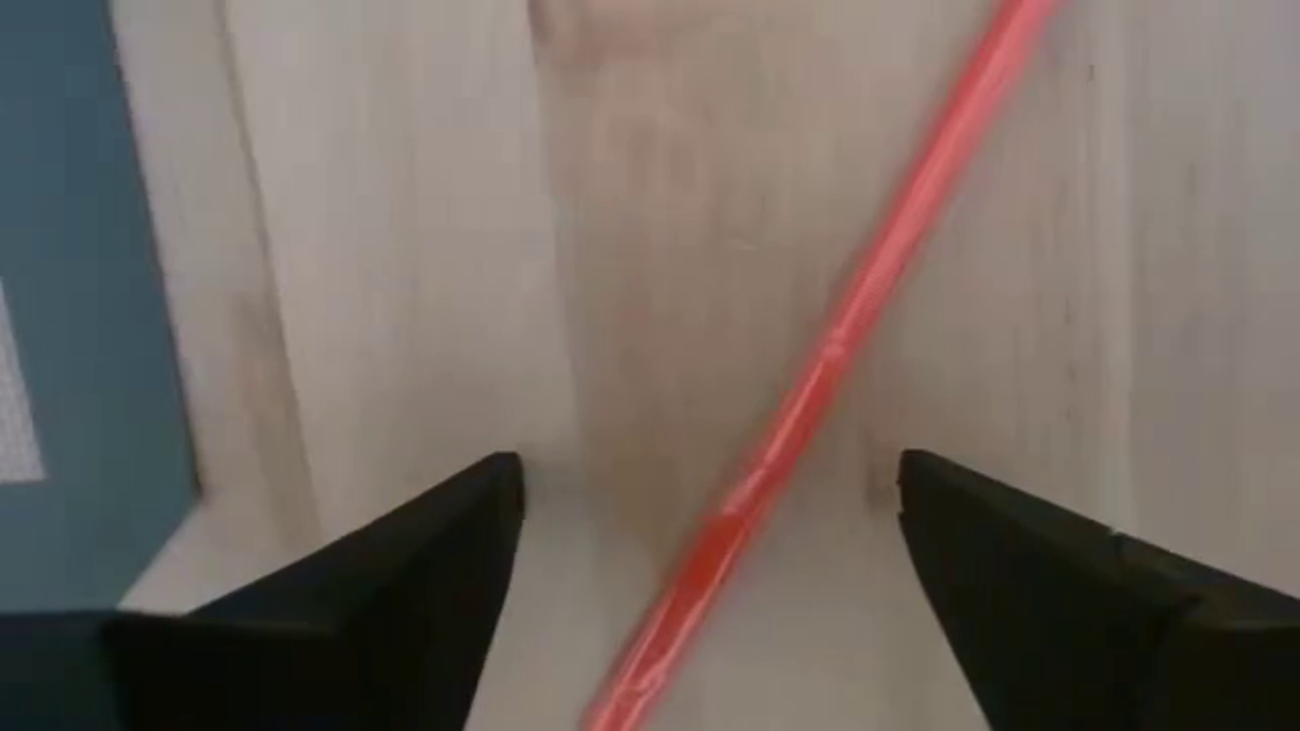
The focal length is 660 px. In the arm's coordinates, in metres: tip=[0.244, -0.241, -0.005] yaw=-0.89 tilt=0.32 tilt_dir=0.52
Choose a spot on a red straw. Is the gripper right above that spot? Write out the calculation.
Red straw: pixel (813, 386)
Where the gripper would land: (711, 478)
Offset right in the image ≈ 0.018 m
Offset up in the image ≈ 0.015 m
Image right, in the arm's axes = (cos(yaw), sin(yaw)) = (cos(-0.89), sin(-0.89)) = (0.629, -0.777)
Image up, in the arm's axes = (-sin(yaw), cos(yaw)) = (0.777, 0.629)
Move = offset right · image right + offset up · image up = 0.018 · (0.629, -0.777) + 0.015 · (0.777, 0.629) = (0.023, -0.005) m
Goal = tip + move = (0.244, -0.241) + (0.023, -0.005) = (0.267, -0.246) m
Length of the move = √(0.023² + (-0.005)²) = 0.024 m
Lined up (within 0.02 m)? 0.024 ≥ 0.02, so no
